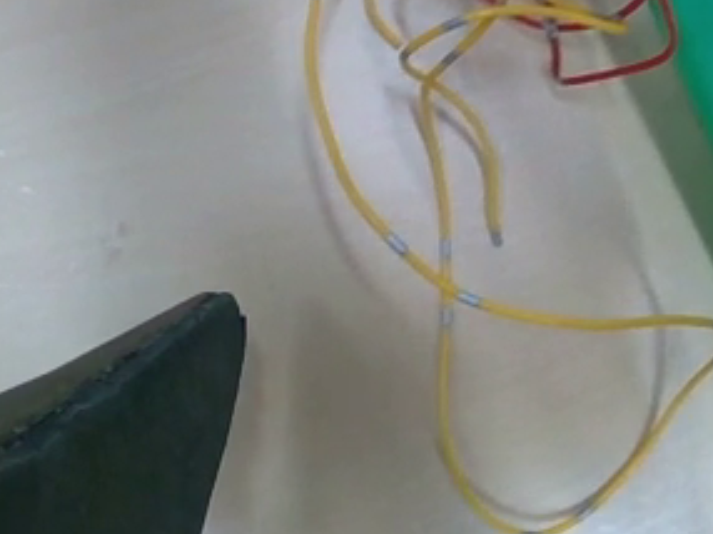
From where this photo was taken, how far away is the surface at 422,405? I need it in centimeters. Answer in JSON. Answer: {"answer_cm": 18.7}
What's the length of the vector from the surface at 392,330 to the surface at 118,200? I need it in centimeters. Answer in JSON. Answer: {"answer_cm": 5.4}
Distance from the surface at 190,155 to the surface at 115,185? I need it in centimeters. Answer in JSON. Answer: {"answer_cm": 1.4}
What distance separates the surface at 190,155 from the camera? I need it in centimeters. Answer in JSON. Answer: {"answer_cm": 18.4}
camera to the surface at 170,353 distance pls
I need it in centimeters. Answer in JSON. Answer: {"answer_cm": 12.7}
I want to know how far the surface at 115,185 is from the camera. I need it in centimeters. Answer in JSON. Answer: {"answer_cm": 18.5}
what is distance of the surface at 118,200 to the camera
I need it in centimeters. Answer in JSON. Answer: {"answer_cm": 18.5}
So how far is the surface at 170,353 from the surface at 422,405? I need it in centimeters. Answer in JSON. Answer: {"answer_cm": 7.2}
